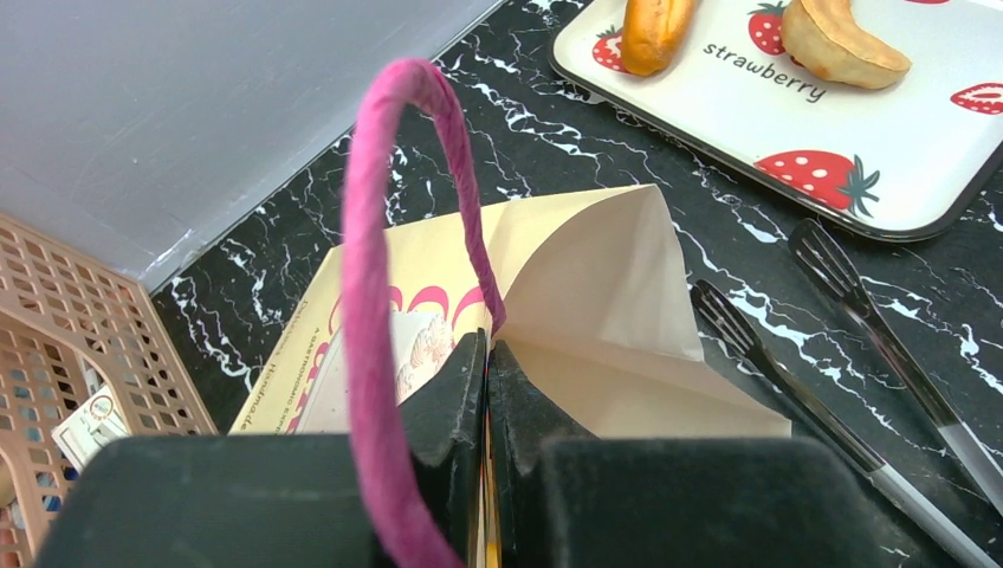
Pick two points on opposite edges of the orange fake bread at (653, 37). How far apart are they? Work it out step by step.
Real size ~ 5.1 cm
Endpoints: (622, 37), (683, 37)
Size in the image = 683 - 622 = 61 px
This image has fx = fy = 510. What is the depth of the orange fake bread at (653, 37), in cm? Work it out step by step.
Distance = focal length * real size / size in the image = 510 * 5.1 / 61 = 42.6 cm
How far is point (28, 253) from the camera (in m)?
0.378
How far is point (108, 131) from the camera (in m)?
0.410
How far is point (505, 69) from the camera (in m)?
0.507
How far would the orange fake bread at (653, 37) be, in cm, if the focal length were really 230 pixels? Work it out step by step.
Distance = focal length * real size / size in the image = 230 * 5.1 / 61 = 19.2 cm
